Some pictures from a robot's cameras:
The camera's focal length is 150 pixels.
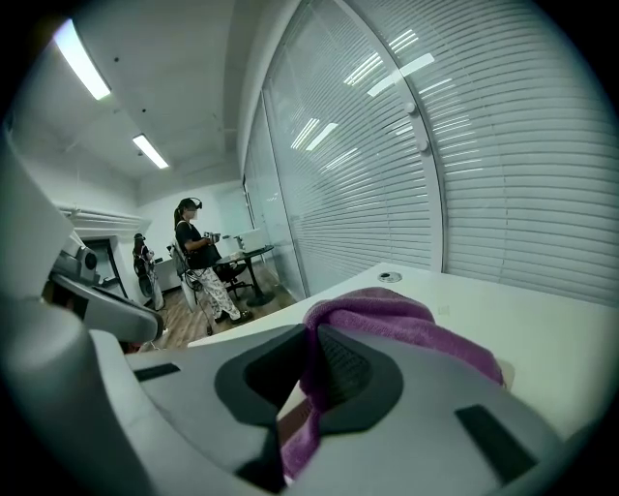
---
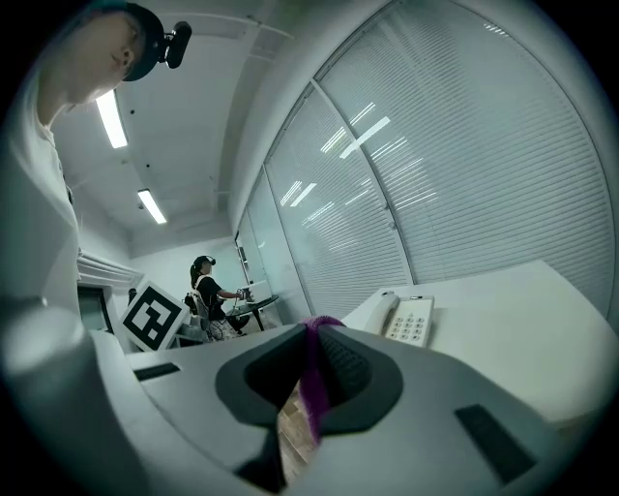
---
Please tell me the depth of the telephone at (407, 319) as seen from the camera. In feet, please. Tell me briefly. About 1.1 ft.
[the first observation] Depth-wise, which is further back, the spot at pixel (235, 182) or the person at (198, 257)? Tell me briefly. The spot at pixel (235, 182), by depth.
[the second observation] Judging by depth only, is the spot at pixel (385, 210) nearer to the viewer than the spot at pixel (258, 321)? Yep
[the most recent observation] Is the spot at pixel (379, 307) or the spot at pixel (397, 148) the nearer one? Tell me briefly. The spot at pixel (379, 307) is nearer the lens.
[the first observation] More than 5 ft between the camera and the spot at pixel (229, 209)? Yep
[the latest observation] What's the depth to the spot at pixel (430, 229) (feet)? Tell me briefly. 1.8 ft, roughly.
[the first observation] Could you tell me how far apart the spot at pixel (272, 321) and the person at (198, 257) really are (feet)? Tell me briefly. roughly 5.6 ft
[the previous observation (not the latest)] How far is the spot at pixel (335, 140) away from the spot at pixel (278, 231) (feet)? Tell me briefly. It comes to 4.1 ft.
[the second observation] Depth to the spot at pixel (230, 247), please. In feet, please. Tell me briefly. Depth: 13.7 ft.
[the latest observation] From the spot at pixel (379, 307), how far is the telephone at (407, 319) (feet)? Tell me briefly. 0.3 ft
